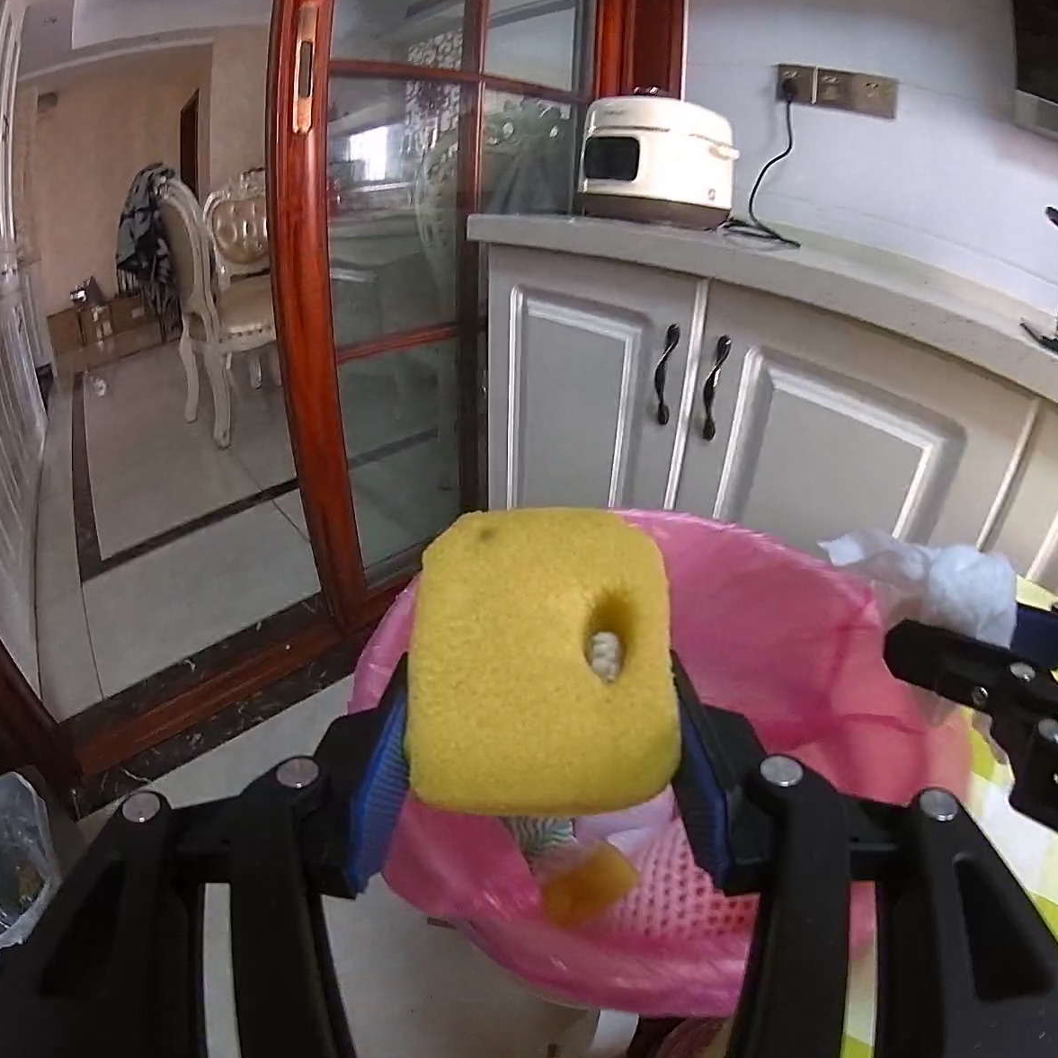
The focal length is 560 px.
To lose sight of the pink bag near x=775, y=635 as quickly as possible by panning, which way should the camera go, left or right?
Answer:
left
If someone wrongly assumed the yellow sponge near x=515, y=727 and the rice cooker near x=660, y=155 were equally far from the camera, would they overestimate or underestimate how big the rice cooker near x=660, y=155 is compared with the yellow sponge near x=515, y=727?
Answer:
underestimate
